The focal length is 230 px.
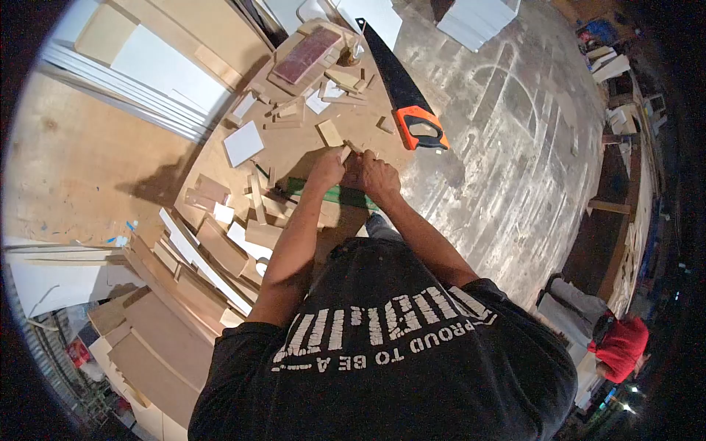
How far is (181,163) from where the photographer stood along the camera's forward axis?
952 mm

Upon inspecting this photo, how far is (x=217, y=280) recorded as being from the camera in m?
0.565

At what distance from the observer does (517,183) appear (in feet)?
4.967

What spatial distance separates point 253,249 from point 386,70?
65.3 centimetres

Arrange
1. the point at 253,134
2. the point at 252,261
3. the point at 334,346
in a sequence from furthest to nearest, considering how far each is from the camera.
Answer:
the point at 252,261 → the point at 253,134 → the point at 334,346

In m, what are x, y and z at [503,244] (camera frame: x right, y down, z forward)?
(1.290, 0.256, 1.576)

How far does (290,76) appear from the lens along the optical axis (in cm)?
54.0

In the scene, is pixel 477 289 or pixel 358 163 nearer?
pixel 477 289

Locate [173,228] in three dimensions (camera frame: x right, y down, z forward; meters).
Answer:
(-0.557, 0.045, 0.555)

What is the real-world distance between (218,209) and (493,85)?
2061mm

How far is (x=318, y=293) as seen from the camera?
1.074ft

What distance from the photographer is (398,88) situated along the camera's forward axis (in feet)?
1.911

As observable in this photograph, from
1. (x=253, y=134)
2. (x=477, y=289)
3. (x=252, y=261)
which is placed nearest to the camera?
(x=477, y=289)

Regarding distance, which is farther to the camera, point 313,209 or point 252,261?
point 252,261

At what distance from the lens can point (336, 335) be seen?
8.58 inches

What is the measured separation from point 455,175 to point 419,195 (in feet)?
1.044

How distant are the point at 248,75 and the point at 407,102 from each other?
90.5 centimetres

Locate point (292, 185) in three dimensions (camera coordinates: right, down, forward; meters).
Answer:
(-0.154, -0.079, 0.598)

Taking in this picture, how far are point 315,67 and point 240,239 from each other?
53.1cm

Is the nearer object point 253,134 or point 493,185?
point 253,134

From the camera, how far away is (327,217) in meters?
0.608

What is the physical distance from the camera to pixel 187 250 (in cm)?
56.3

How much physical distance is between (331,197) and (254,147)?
0.824 feet
